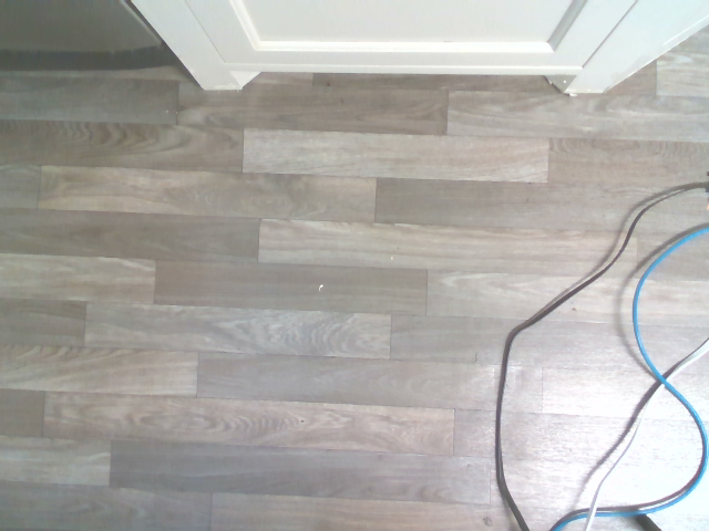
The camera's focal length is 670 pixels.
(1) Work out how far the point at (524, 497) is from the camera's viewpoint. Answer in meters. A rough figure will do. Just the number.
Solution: 0.97
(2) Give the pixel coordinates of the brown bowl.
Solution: not visible
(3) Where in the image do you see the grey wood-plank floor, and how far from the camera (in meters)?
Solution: (311, 333), 0.98 m
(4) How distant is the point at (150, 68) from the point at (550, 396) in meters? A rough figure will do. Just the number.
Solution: 0.75
